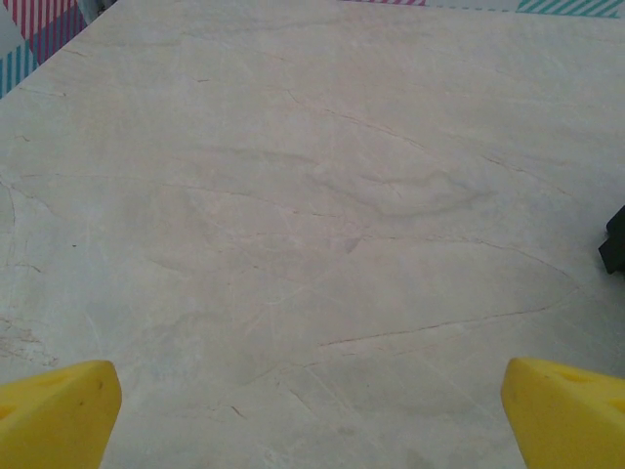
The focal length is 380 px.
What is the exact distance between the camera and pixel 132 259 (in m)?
0.18

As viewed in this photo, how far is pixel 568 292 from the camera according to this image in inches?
6.60

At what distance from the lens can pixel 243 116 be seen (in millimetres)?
249

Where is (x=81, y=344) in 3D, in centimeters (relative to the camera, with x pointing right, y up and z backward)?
(-9.2, -4.4, -15.5)

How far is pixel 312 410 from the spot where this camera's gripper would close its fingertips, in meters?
0.05

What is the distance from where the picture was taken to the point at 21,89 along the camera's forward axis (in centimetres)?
27.1

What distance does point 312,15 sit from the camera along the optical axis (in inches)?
13.49

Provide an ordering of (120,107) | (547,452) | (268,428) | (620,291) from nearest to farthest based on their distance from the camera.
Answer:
(547,452), (268,428), (620,291), (120,107)

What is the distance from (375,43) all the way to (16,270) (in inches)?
11.38

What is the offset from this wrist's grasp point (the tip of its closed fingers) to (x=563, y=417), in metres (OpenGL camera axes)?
(0.049, 0.000, 0.020)

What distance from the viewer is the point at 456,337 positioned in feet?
0.51

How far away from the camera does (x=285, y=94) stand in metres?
0.27

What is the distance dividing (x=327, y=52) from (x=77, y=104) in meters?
0.19

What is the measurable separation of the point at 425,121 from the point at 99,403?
0.23 metres

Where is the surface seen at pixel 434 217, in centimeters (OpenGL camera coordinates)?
(6.5, 0.9, -19.5)

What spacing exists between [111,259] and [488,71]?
0.28 meters

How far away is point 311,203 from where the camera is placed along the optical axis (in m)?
0.20

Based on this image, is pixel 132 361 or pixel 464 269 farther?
pixel 464 269

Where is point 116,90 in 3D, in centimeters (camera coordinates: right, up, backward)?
(-13.5, 10.3, -27.0)

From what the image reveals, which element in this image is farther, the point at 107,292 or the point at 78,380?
the point at 107,292

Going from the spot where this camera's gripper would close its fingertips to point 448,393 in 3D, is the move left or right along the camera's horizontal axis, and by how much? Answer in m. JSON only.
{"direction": "right", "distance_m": 0.052}

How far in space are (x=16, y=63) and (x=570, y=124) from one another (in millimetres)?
444

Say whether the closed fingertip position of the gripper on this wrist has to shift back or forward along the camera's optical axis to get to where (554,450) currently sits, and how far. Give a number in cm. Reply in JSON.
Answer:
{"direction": "back", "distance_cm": 1.7}

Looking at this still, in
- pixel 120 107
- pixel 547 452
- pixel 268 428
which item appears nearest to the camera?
pixel 547 452

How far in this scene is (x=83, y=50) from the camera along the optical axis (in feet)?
1.01

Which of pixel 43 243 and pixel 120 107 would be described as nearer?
pixel 43 243

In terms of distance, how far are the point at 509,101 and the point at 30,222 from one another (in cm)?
29.9
